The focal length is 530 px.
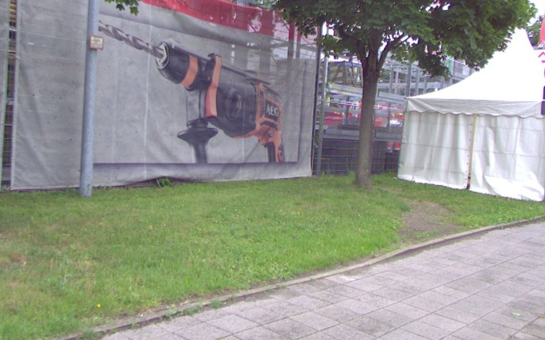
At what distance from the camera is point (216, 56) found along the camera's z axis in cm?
1107

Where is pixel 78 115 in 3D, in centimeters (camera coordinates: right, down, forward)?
(-331, -90, 875)

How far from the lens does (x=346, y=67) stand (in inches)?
621

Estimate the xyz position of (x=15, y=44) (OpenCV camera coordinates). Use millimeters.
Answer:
(-3983, -1884, 7826)

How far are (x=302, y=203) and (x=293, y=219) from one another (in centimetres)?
128

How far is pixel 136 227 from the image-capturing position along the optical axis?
251 inches

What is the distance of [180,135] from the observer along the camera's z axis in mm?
10501

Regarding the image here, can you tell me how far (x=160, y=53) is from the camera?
32.6 feet

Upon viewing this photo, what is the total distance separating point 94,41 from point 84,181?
7.09 feet

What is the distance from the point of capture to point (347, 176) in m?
14.2

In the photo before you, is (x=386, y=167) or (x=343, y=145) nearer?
(x=343, y=145)

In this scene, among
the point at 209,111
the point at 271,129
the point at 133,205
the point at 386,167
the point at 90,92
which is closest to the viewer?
the point at 133,205

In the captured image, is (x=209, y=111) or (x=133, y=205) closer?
(x=133, y=205)

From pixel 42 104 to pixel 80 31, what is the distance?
1.38 m

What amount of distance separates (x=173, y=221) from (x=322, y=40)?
296 inches

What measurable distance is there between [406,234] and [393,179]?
23.6ft

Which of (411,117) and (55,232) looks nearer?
(55,232)

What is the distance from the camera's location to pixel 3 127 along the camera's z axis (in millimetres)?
7806

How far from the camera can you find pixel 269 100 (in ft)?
40.8

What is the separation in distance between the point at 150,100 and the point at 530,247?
663 cm

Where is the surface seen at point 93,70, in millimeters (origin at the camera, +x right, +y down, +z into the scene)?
(-2834, -1522, 8141)

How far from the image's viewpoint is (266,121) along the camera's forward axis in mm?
12444

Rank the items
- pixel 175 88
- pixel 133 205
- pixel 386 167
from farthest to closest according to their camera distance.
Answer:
1. pixel 386 167
2. pixel 175 88
3. pixel 133 205
